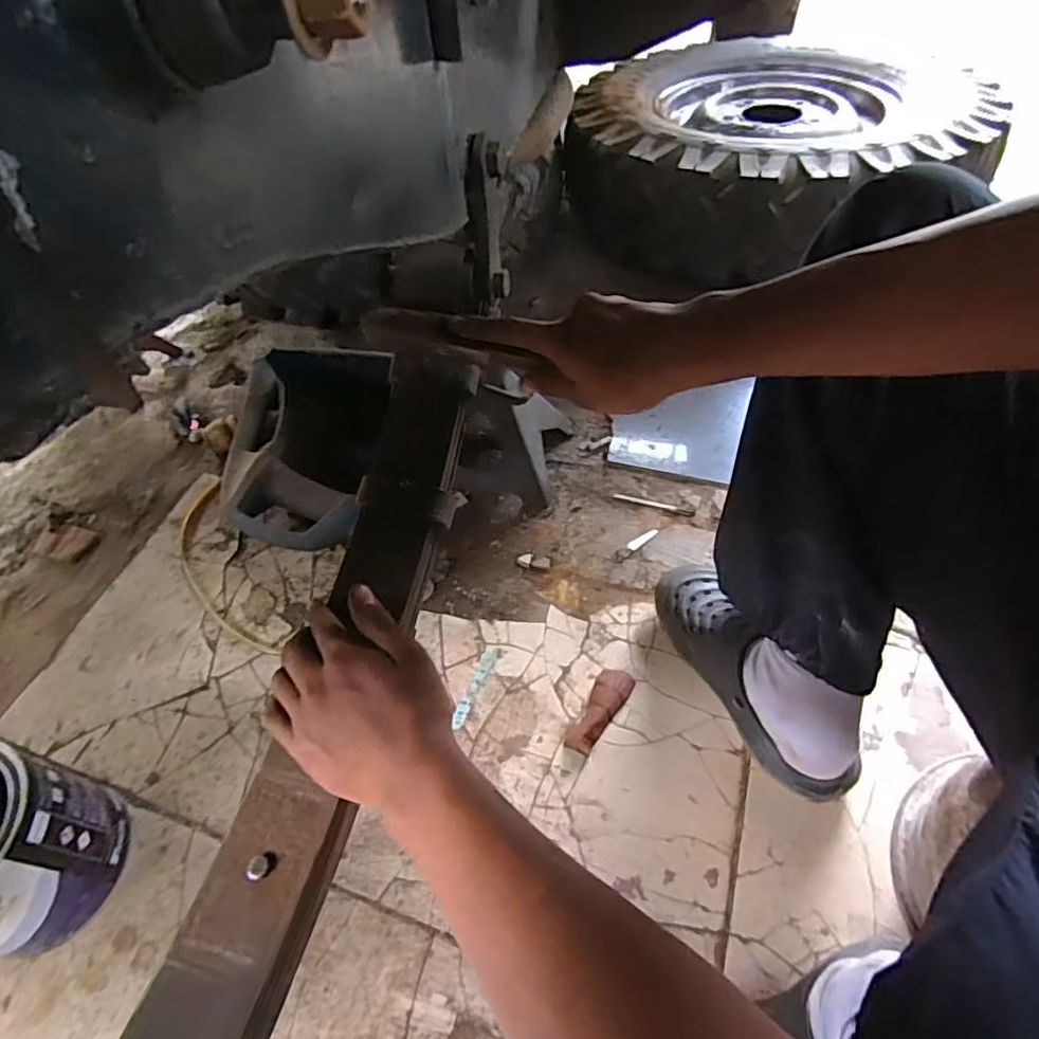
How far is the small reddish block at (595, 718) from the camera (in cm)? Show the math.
Edge pixels: (622, 670), (577, 753)
True size: about 10.3 cm
Size in the image = sqrt((622 - 577)^2 + (753 - 670)^2) = 94 px
Focal length: about 610 px
Distance = focal length * true size / size in the image = 610 * 10.3 / 94 = 66.8 cm
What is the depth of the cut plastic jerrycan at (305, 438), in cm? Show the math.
Edge pixels: (336, 351), (282, 548)
True size: about 28.8 cm
Size in the image = sqrt((336 - 282)^2 + (548 - 351)^2) = 204 px
Distance = focal length * true size / size in the image = 610 * 28.8 / 204 = 86.1 cm
